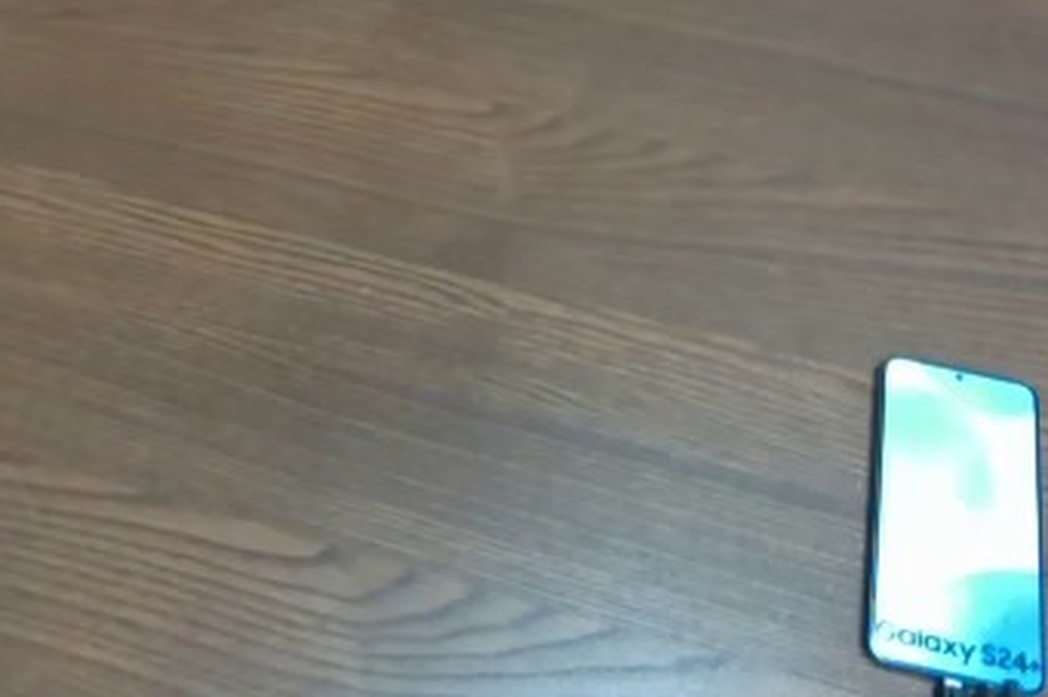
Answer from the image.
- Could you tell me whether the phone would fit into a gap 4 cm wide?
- No
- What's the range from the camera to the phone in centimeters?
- 47.8 cm
